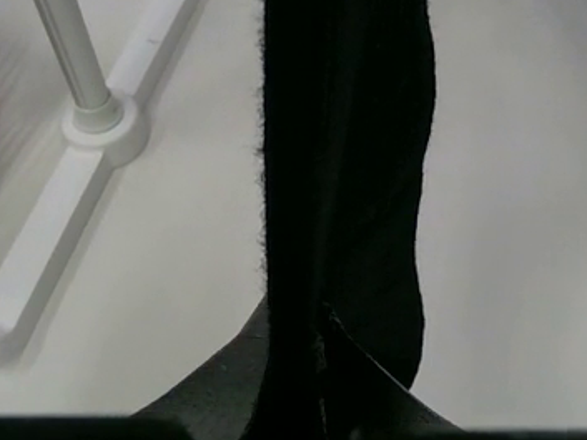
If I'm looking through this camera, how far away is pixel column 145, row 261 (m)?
It's 0.426m away.

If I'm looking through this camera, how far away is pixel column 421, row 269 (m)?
It's 0.413m away.

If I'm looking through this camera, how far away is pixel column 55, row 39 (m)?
It's 0.395m away.

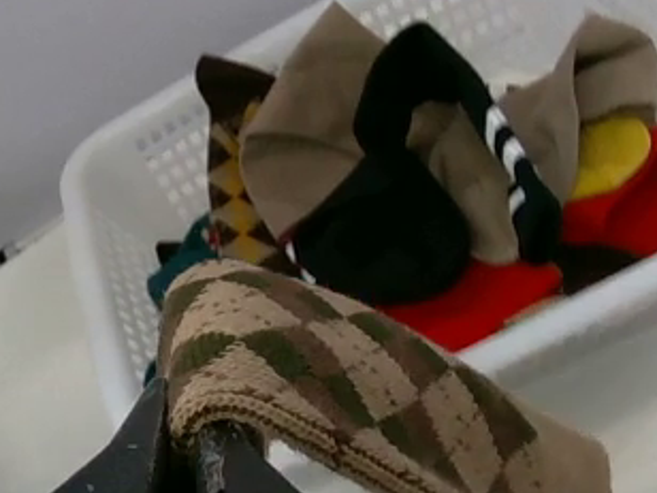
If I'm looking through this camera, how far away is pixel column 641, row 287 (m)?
It's 0.340m away.

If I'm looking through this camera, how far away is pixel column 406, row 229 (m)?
It's 0.427m away.

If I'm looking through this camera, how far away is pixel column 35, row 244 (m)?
It's 0.629m away.

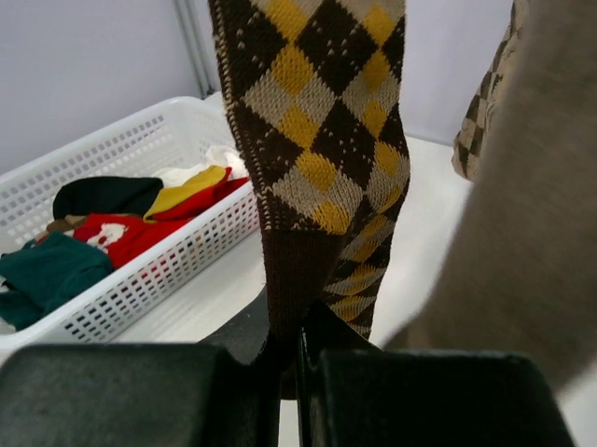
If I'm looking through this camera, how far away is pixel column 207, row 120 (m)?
It's 0.522m away.

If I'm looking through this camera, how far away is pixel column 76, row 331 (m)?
It's 0.322m away.

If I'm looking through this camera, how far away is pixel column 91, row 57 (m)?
It's 0.624m away.

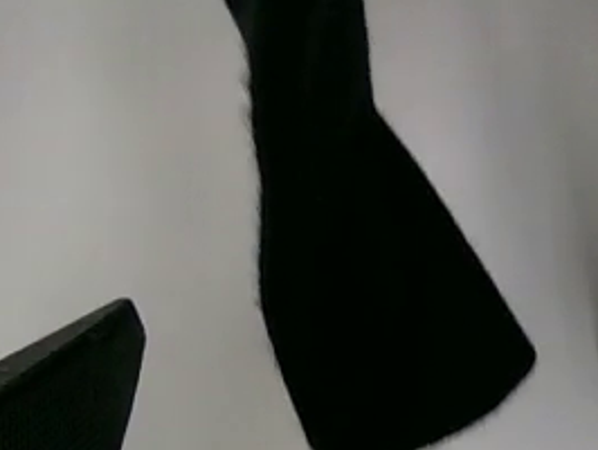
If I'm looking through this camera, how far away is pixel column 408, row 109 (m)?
It's 0.432m away.

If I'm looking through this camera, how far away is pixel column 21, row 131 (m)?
It's 0.458m away.

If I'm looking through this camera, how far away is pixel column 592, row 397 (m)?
It's 0.354m away.

